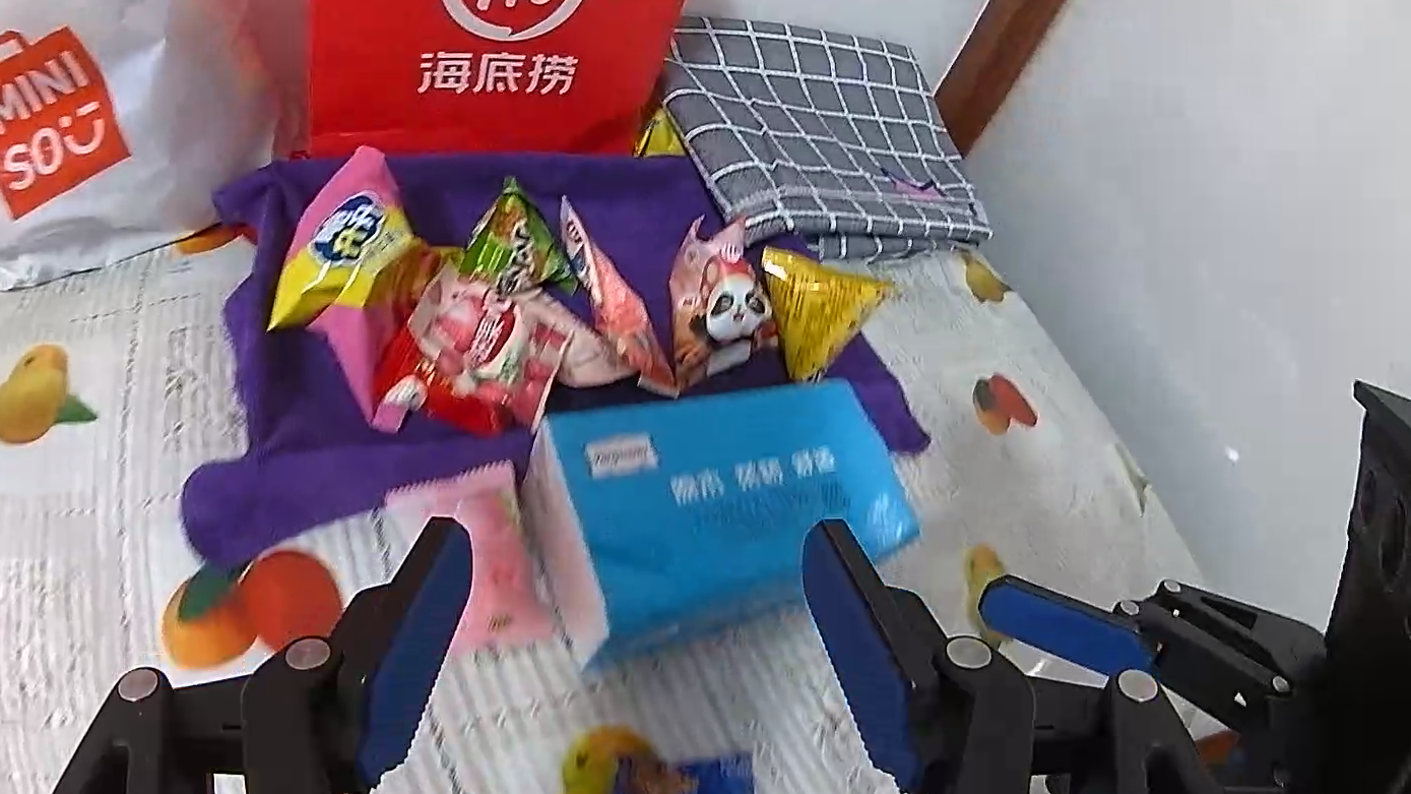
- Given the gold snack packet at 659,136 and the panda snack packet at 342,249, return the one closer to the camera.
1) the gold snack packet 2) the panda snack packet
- 2)
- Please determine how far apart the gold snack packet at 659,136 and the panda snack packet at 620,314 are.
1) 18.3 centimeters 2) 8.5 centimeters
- 1)
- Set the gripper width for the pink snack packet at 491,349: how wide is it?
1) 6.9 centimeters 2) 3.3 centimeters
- 1)
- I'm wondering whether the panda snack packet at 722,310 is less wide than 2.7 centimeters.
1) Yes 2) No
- 2)
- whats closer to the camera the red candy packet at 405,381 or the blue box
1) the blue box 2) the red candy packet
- 1)
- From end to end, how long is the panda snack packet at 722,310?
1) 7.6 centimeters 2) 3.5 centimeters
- 1)
